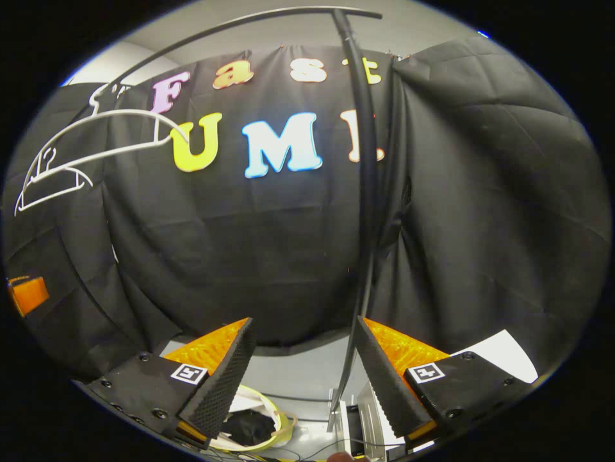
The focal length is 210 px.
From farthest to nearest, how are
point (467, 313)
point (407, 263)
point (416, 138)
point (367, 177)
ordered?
1. point (407, 263)
2. point (416, 138)
3. point (467, 313)
4. point (367, 177)

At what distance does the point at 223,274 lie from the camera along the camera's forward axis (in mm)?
912

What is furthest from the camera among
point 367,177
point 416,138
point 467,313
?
point 416,138

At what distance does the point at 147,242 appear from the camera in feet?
2.738

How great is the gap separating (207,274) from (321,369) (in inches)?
33.70

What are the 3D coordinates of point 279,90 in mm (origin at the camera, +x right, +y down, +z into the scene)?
(-134, -783, 765)

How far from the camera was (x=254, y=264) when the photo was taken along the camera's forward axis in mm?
912

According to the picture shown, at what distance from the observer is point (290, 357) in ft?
3.213

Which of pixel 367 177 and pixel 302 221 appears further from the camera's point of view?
pixel 302 221

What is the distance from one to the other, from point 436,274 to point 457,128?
63.0 centimetres

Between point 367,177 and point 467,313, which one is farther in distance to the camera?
point 467,313

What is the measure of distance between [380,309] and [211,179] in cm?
113.0

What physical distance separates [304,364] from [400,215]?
3.426ft

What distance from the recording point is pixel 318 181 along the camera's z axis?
33.63 inches

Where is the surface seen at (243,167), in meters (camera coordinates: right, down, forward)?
(-0.284, -0.322, 0.833)

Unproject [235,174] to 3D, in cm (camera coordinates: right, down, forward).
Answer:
(-32.0, -28.5, 83.7)

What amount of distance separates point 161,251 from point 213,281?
1.116 ft

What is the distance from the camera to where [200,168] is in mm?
825

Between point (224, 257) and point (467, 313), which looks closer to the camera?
point (467, 313)

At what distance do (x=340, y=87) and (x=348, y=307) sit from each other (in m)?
1.342

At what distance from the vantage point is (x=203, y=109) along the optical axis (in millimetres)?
766

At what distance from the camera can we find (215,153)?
0.817m

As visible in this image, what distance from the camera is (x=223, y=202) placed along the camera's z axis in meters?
0.855
